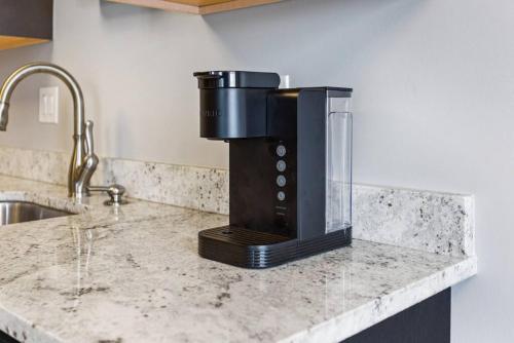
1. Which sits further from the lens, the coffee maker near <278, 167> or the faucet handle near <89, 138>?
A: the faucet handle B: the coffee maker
A
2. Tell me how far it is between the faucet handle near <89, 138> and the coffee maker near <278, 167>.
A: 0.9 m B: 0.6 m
A
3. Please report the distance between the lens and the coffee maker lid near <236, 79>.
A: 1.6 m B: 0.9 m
A
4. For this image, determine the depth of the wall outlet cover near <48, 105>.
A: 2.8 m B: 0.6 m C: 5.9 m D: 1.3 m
A
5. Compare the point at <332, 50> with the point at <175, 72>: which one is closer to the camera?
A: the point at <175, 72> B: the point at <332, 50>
B
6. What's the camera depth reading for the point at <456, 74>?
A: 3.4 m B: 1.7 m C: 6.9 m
B
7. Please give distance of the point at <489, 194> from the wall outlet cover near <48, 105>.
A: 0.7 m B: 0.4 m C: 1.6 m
C
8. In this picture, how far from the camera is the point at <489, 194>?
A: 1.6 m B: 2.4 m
A
